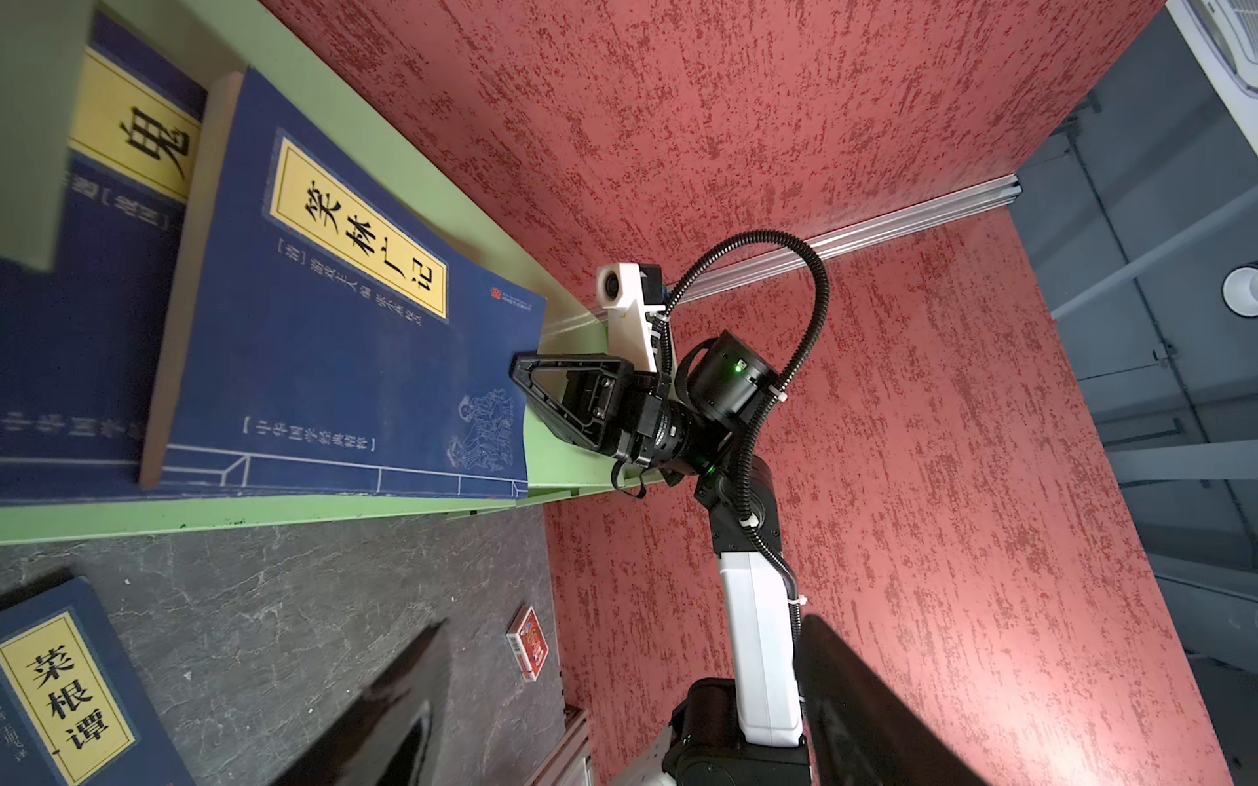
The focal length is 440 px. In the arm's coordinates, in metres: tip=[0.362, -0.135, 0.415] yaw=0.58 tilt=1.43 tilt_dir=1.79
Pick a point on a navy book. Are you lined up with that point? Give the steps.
Navy book: at (343, 339)
Where the gripper would land, going straight down: left of the picture
Error right in the picture ≈ -0.028 m, after correcting for the viewing angle (in raw pixels, the point is right of the landing spot)
Error up in the picture ≈ 0.105 m
Picture right, in the arm's axes = (cos(yaw), sin(yaw)) = (cos(0.58), sin(0.58)) = (0.836, 0.548)
Picture up, in the arm's axes = (-sin(yaw), cos(yaw)) = (-0.548, 0.836)
Move = error right * picture right + error up * picture up = -0.028 * (0.836, 0.548) + 0.105 * (-0.548, 0.836) = (-0.081, 0.072) m
Goal = tip + move = (0.362, -0.135) + (-0.081, 0.072) = (0.281, -0.063) m
Length of the move = sqrt((-0.081)^2 + 0.072^2) = 0.108 m
Lined up (within 0.02 m)? 0.108 >= 0.02, so no
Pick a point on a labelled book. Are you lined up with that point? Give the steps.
Labelled book: at (120, 255)
Where the gripper would land, going straight down: left of the picture
Error right in the picture ≈ -0.084 m, after correcting for the viewing angle (in raw pixels, the point is right of the landing spot)
Error up in the picture ≈ 0.084 m
Picture right, in the arm's axes = (cos(yaw), sin(yaw)) = (cos(0.58), sin(0.58)) = (0.836, 0.548)
Picture up, in the arm's axes = (-sin(yaw), cos(yaw)) = (-0.548, 0.836)
Move = error right * picture right + error up * picture up = -0.084 * (0.836, 0.548) + 0.084 * (-0.548, 0.836) = (-0.116, 0.024) m
Goal = tip + move = (0.362, -0.135) + (-0.116, 0.024) = (0.246, -0.111) m
Length of the move = sqrt((-0.116)^2 + 0.024^2) = 0.118 m
Lined up (within 0.02 m)? 0.118 >= 0.02, so no
